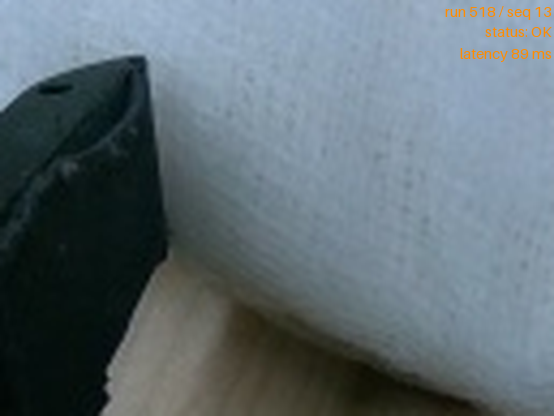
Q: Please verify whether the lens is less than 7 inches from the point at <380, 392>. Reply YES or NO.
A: YES.
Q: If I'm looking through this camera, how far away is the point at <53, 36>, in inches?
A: Around 3.9 inches.
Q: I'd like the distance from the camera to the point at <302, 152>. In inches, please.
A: Around 3.7 inches.
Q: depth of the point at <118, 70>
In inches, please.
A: Around 3.6 inches.
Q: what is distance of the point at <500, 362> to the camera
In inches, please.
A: Around 3.7 inches.
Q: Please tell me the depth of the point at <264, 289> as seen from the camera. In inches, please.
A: Around 4.2 inches.
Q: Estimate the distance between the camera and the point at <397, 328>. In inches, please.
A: Around 3.9 inches.
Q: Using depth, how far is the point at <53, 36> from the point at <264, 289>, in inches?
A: Around 1.4 inches.
